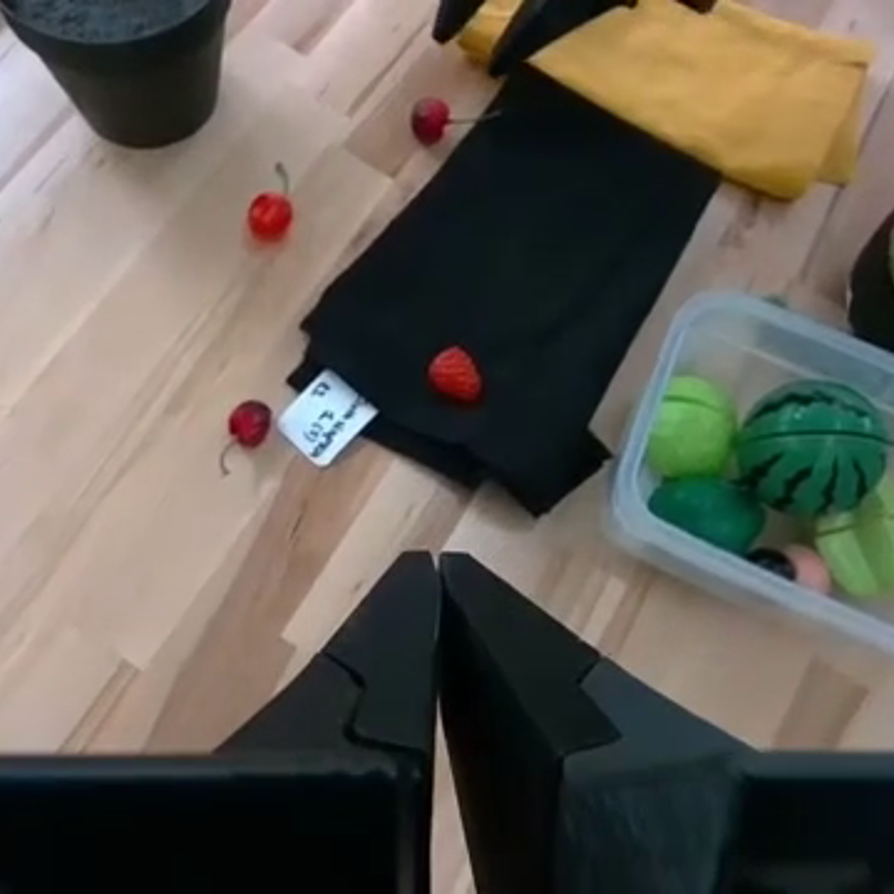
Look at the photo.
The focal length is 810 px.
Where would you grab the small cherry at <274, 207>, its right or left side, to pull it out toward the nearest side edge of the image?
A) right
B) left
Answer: B
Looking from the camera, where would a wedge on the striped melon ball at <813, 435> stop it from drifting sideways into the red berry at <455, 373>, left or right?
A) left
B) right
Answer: A
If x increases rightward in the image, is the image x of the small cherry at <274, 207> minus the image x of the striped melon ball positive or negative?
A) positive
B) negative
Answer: B
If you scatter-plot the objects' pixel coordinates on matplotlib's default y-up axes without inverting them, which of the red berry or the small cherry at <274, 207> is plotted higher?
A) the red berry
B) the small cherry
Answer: A
